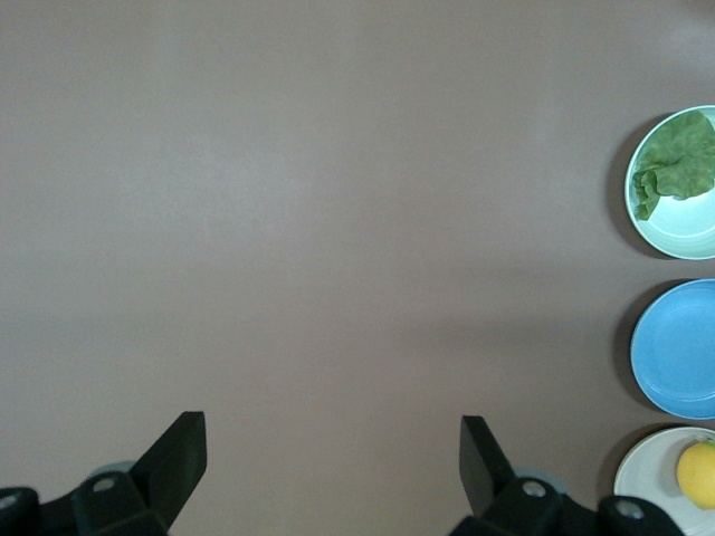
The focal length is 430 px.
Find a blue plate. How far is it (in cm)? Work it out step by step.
Pixel: (674, 335)
Endpoints: (673, 288), (673, 413)
Size in the image = 413 - 288 = 125 px
Real size ≈ 17.8 cm
Depth = focal length · real size / size in the image = 430 · 17.8 / 125 = 61.2 cm
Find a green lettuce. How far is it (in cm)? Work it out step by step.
Pixel: (676, 162)
Endpoints: (656, 131), (687, 198)
Size in the image = √((687 - 656)² + (198 - 131)²) = 74 px
Real size ≈ 10.2 cm
Depth = focal length · real size / size in the image = 430 · 10.2 / 74 = 59.3 cm
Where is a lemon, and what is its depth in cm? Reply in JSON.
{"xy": [696, 463], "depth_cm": 58.9}
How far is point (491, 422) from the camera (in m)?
0.631
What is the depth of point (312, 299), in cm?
61.6
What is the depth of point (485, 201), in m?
0.595
